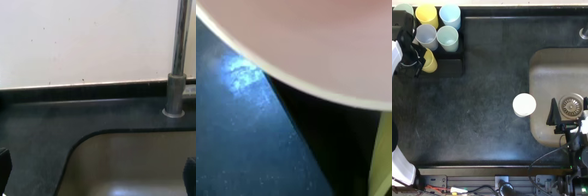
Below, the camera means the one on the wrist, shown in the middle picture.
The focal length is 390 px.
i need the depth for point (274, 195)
That's 17.6 cm.
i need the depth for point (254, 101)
That's 15.9 cm.
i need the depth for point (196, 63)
That's 15.3 cm.
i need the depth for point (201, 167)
That's 17.3 cm.
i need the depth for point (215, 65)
That's 15.3 cm.
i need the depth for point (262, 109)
That's 16.0 cm.
